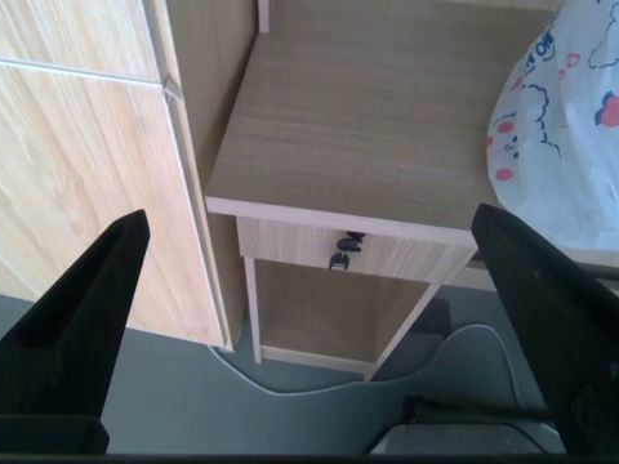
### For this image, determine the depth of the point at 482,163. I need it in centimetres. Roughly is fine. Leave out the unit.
53

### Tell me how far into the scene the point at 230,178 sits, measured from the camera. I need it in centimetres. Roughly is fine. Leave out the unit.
48

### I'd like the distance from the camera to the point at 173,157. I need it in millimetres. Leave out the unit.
483

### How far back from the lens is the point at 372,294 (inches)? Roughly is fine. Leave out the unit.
42

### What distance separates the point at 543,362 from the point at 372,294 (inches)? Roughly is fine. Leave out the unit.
39

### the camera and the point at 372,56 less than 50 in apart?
yep

